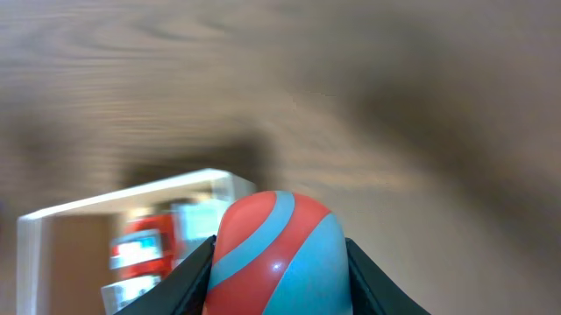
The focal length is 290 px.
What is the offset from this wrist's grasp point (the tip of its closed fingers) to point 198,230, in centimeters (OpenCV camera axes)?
(-7.3, 3.4, 16.9)

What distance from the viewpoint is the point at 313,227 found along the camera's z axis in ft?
0.27

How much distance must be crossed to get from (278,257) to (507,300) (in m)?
0.31

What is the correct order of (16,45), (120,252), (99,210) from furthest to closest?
(16,45)
(99,210)
(120,252)

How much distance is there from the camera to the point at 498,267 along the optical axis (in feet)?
0.90

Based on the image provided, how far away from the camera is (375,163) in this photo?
0.32 metres

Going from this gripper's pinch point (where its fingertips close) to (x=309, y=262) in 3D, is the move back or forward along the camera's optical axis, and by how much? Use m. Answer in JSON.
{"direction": "back", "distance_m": 0.019}

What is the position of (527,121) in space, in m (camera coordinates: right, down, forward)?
(0.265, -0.037, 0.299)

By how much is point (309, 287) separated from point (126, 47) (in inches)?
17.72

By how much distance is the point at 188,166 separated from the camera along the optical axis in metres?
0.35

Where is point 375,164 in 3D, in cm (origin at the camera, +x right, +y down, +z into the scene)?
(10.9, 1.0, 31.6)

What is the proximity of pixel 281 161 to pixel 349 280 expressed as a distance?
25.7 centimetres

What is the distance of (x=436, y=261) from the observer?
0.935ft

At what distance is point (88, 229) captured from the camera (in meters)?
0.30

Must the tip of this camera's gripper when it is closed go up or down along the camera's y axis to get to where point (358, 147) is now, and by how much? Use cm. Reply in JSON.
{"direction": "up", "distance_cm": 4.5}

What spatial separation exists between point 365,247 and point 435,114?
16.7 centimetres

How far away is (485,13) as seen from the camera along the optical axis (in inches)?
13.08

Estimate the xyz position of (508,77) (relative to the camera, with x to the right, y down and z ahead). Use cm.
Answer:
(25.6, -8.8, 31.2)

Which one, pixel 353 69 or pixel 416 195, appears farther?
pixel 353 69

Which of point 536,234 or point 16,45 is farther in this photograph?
point 16,45

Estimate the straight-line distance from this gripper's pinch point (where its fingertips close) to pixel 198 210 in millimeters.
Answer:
191

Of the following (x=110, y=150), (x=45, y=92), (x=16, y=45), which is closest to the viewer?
(x=110, y=150)

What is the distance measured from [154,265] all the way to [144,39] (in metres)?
0.32

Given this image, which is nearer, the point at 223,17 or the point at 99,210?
the point at 99,210

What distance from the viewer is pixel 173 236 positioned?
27.2cm

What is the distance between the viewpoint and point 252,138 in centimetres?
34.7

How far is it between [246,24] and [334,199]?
259mm
